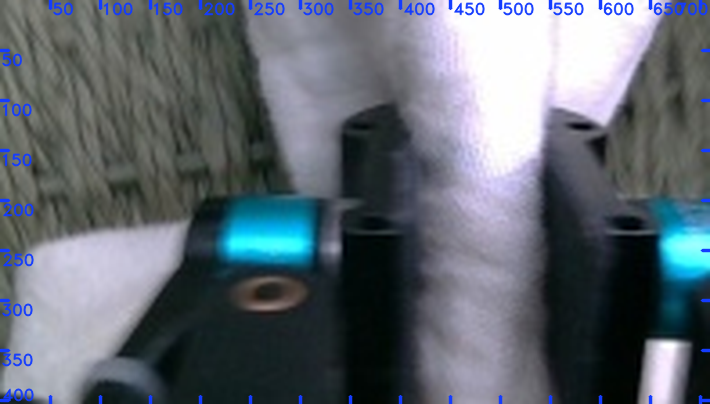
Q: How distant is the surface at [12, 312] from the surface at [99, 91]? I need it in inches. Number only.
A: 1.4
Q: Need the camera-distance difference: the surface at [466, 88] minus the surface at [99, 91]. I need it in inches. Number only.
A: -1.3
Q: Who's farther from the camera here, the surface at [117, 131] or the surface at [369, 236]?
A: surface at [117, 131]
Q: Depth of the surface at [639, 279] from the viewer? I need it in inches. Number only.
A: 3.0
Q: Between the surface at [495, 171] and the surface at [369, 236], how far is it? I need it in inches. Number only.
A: 0.8
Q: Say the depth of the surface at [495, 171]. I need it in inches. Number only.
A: 3.5
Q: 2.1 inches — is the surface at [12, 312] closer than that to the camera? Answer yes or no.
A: No
